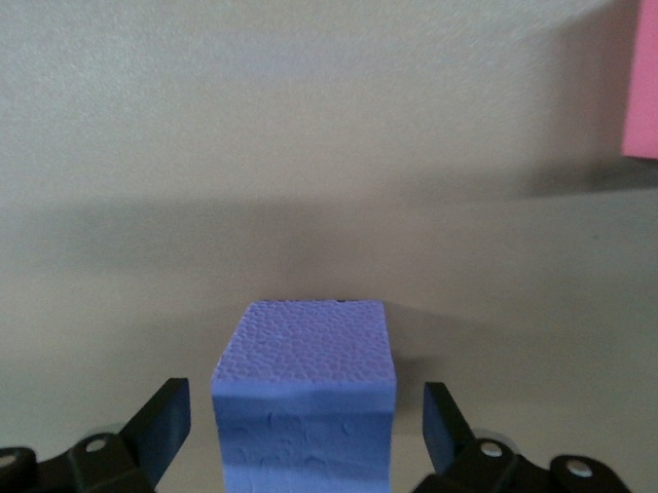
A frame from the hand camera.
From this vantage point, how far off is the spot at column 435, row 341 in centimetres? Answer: Around 18 centimetres.
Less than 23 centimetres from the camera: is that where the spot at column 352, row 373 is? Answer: Yes.
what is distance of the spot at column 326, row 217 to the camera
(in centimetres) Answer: Around 16 centimetres.
